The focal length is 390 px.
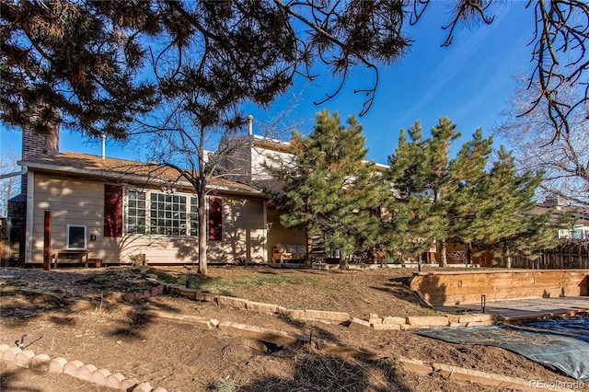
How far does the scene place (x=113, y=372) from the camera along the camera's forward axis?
10.5 ft

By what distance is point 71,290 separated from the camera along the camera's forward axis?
17.7ft

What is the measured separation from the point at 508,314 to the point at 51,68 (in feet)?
29.4

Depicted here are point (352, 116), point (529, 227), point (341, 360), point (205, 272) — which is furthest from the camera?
point (529, 227)

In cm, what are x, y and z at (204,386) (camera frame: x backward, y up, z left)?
(-309, -150, 71)

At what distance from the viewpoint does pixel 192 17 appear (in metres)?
3.40

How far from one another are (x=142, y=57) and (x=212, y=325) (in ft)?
9.72

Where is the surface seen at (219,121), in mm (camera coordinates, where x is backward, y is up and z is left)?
(-4434, 853, 853)

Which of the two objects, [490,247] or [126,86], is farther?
[490,247]

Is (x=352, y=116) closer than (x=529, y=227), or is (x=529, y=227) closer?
(x=352, y=116)

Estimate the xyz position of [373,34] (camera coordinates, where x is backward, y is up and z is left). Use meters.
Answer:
(-3.39, 1.40, -0.68)

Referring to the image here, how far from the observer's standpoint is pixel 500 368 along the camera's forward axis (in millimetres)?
3943

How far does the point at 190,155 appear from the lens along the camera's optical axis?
885cm

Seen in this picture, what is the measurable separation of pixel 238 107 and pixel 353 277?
232 inches

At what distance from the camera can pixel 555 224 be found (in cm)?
1508

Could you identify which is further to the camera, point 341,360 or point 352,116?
point 352,116

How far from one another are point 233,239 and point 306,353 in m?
9.03

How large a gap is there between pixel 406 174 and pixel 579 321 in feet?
18.7

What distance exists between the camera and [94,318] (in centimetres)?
435

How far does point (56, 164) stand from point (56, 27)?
7015mm

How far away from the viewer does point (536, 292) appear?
1215 cm

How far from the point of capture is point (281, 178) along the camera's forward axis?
1052 cm

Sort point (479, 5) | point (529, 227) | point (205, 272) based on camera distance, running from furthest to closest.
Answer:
point (529, 227) → point (205, 272) → point (479, 5)
